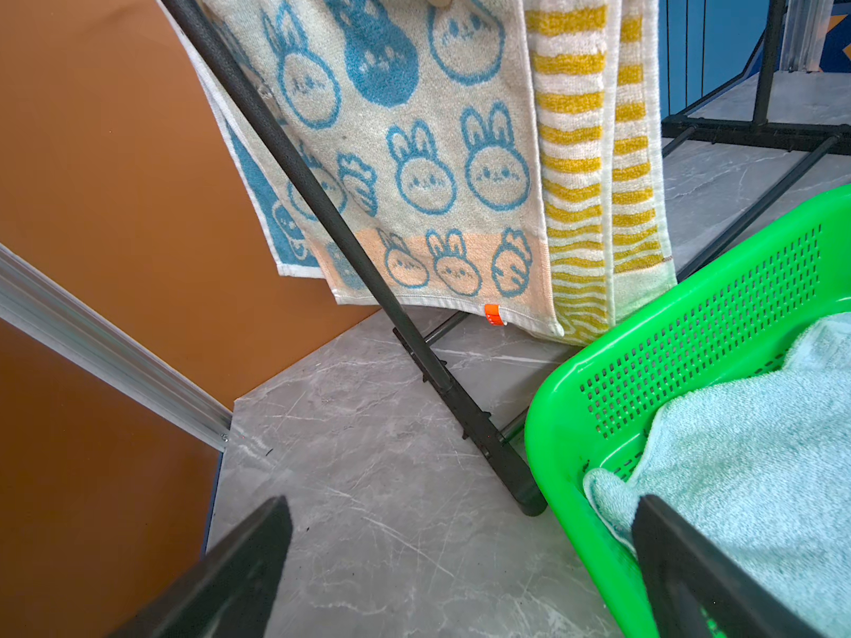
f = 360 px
Q: In the direction the gripper is pointing, how far off is the bunny towel at (451,138)? [meters]
A: 0.214 metres
Q: How far must the end effector travel sideways and vertically to aim directly at the bunny towel at (451,138)? [meters]
A: 0.009 metres to the left, then 0.077 metres up
